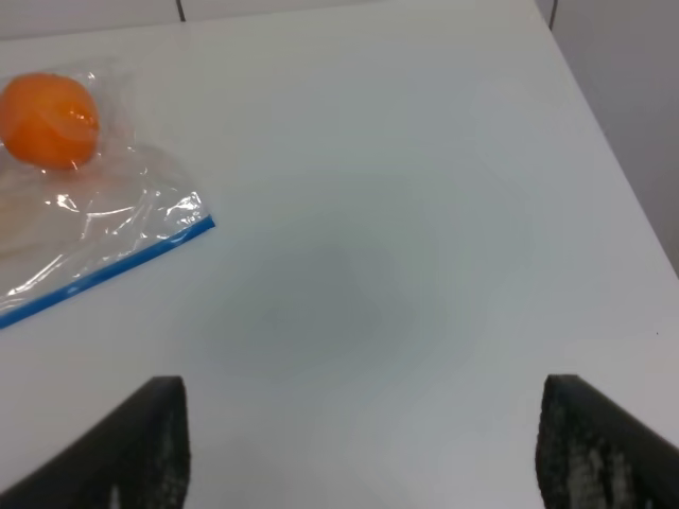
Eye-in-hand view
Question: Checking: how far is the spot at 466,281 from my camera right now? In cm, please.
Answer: It's roughly 45.8 cm from the lens.

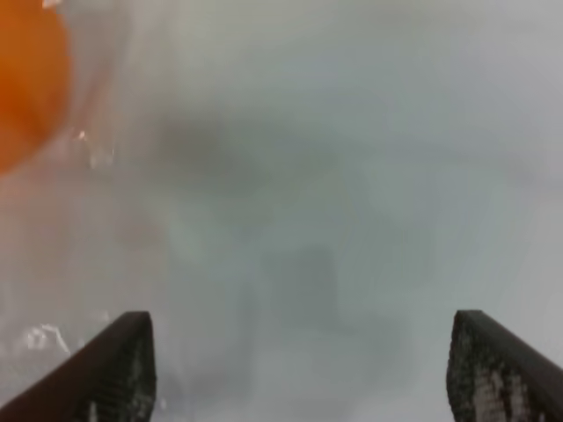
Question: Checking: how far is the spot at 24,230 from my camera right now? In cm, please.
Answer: It's roughly 20.6 cm from the lens.

